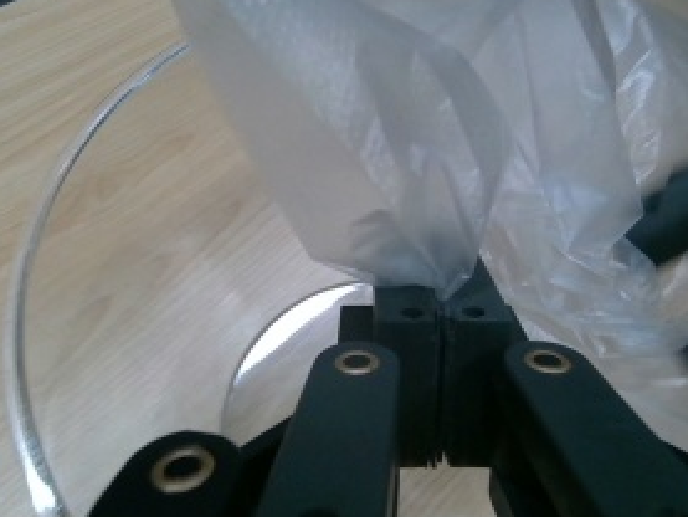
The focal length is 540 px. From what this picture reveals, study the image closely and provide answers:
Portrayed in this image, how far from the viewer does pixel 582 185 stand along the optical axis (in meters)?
0.123

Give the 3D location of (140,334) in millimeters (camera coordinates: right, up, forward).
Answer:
(-96, -36, 260)

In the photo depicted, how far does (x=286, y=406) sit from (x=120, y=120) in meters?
0.201

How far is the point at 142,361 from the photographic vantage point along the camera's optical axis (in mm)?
254

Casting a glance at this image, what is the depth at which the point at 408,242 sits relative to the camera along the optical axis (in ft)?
0.329

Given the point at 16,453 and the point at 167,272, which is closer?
the point at 16,453

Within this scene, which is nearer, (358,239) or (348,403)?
(348,403)

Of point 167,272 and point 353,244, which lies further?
point 167,272

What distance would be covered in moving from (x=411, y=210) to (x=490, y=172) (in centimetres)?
2.0

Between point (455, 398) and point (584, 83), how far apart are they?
88 millimetres

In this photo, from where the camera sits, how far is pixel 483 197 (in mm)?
105

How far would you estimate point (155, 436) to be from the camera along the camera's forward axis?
0.778ft

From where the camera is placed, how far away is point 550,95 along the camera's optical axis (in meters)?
0.124

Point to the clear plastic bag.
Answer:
(423, 135)

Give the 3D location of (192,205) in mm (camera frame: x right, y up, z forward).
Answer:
(-83, 29, 298)

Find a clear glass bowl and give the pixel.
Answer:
(36, 321)

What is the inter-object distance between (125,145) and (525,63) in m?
0.257

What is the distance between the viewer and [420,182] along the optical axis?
10.2cm

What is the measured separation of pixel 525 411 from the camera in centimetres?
6.3
